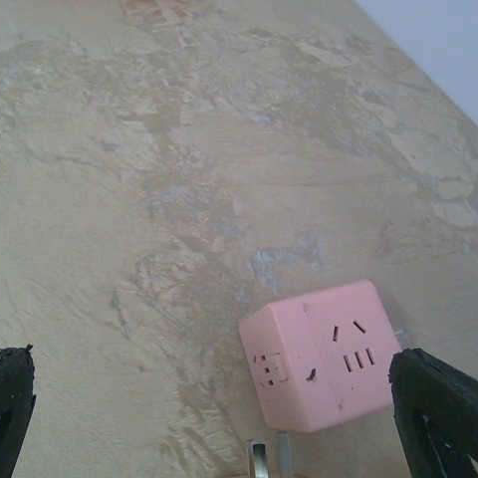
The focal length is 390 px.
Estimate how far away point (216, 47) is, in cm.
32.8
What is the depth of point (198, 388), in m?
0.219
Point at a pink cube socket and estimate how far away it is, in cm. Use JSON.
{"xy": [322, 348], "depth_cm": 18.0}
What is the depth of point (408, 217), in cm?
29.7
